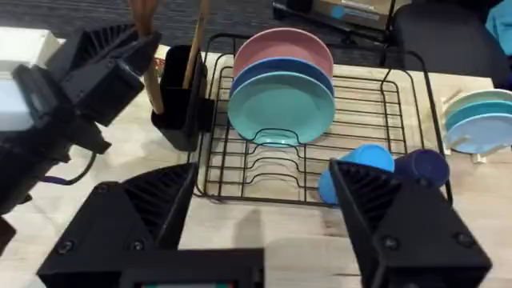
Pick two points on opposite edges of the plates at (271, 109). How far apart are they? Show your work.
Actual size ≈ 17.3 cm
Endpoints: (228, 109), (334, 109)
Size in pixels = 334 - 228 = 106 px
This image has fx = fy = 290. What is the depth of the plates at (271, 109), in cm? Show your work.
Depth = focal length · actual size / size in pixels = 290 · 17.3 / 106 = 47.3 cm
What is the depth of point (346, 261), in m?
0.48
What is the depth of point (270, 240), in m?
0.49
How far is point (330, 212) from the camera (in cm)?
51.0
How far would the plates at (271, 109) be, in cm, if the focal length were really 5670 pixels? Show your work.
Depth = focal length · actual size / size in pixels = 5670 · 17.3 / 106 = 925.4 cm
